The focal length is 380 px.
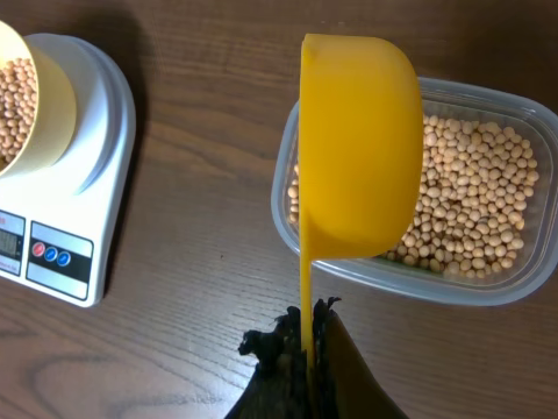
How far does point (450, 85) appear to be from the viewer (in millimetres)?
204

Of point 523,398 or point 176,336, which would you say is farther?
point 176,336

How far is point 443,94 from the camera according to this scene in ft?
0.681

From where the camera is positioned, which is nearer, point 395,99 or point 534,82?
point 395,99

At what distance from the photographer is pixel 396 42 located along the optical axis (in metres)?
0.277

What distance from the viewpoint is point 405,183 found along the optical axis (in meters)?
0.088

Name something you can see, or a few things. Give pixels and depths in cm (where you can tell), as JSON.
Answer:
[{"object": "yellow scoop", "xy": [359, 151], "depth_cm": 8.5}, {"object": "clear tub", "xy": [553, 139]}]

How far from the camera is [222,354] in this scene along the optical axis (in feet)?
1.027

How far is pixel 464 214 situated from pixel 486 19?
0.146 m

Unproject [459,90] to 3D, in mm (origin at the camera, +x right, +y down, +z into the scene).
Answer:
(100, -66, 202)

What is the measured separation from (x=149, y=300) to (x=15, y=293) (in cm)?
14.4

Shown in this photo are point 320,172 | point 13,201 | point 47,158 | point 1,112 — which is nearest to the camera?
point 320,172

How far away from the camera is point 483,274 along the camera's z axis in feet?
0.699

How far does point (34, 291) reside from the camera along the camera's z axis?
36.4 cm

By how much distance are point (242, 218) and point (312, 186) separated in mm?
229

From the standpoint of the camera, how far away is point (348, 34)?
286mm

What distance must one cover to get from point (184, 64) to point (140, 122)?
0.063 meters

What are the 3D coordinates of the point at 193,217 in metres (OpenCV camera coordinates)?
(-0.071, 0.006, 0.320)
